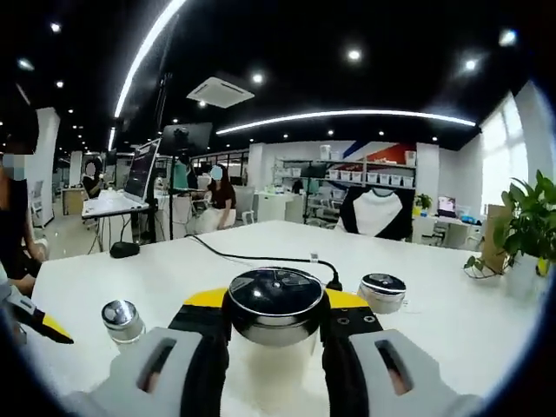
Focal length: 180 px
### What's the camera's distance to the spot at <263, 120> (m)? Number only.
4.162

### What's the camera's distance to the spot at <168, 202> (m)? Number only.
1.731

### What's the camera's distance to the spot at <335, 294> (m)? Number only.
0.093

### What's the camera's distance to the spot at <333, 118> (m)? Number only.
4.294

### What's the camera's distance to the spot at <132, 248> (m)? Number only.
0.396

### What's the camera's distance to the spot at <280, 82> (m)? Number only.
2.715

